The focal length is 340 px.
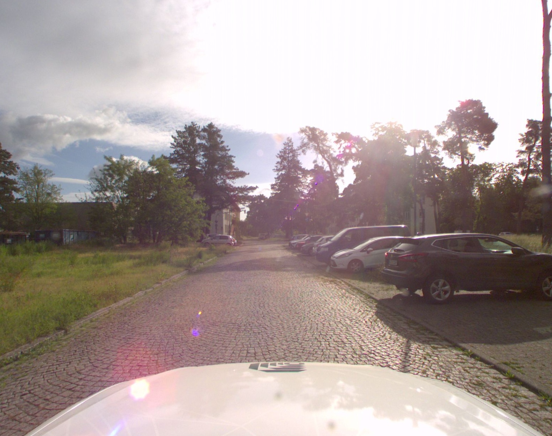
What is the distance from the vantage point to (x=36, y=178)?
59211 mm

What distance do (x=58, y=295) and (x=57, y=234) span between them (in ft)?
87.0

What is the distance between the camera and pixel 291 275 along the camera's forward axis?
12899 mm

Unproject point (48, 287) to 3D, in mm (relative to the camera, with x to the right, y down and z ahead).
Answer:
(-6739, 2049, 9885)

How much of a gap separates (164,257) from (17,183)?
5991cm

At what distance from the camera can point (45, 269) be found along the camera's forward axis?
1373cm

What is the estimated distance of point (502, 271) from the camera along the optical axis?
7777mm

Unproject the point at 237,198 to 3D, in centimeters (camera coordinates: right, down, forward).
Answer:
(-670, -335, 5942)

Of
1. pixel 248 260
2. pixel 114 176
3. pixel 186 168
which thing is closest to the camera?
pixel 248 260

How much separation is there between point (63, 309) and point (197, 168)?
49720 mm

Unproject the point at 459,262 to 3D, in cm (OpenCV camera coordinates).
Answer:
(414, 100, 769)

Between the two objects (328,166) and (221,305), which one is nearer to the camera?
(221,305)

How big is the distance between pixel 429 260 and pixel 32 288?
10.8 meters

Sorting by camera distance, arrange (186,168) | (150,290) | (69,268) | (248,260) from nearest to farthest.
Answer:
1. (150,290)
2. (69,268)
3. (248,260)
4. (186,168)

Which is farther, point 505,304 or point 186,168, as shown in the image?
point 186,168

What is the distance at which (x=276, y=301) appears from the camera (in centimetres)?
764

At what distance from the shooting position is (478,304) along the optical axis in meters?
7.44

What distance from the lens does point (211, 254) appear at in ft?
75.6

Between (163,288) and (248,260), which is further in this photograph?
(248,260)

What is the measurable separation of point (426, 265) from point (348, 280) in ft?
13.6

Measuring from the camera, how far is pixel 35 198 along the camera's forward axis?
59.0 m

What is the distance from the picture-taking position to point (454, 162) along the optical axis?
6446 cm

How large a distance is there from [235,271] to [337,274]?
4.23m
